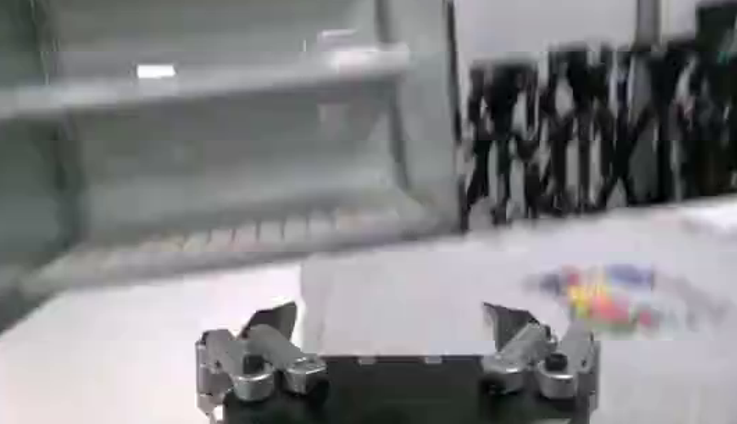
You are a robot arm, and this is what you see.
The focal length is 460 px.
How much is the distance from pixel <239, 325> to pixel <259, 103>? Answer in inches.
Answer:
36.3 in
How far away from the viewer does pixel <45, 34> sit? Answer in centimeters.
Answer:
118.4 cm
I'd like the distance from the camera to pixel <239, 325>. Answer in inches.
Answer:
20.4 in
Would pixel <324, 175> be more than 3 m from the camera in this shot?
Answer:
no
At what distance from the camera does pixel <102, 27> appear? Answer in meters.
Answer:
1.215 m
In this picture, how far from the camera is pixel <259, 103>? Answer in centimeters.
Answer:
130.8 cm
